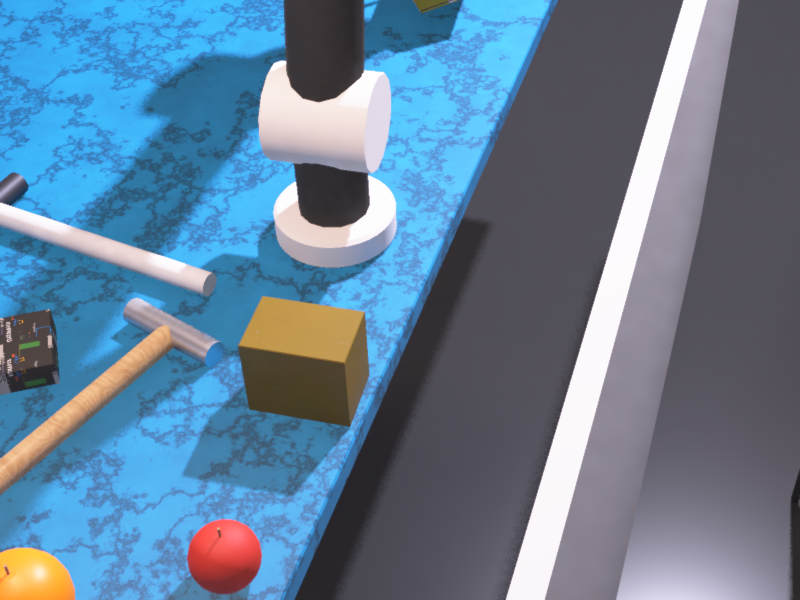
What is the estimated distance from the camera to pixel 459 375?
88.38 inches

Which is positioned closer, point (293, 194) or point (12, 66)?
point (293, 194)

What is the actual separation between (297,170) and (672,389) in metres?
1.161

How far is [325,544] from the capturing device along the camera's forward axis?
6.505 feet

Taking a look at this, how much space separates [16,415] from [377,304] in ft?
1.192

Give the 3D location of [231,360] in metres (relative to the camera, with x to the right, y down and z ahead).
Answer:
(-0.163, 0.059, 1.190)

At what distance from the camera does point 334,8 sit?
3.701ft

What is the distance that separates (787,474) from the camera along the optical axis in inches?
80.92

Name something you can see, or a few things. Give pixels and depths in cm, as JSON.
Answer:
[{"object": "box", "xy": [305, 360], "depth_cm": 107.5}]

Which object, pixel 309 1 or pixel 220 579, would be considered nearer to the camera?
pixel 220 579

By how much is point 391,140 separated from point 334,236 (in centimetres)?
22.4

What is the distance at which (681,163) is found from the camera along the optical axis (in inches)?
49.35

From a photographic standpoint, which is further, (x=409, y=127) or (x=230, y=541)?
(x=409, y=127)

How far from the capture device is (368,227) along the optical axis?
4.183ft

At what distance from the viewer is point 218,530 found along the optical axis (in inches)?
37.98

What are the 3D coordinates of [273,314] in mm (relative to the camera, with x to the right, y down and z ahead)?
(-115, 13, 1111)

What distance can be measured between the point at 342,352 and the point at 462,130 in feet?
1.545

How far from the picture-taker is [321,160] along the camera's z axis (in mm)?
1207
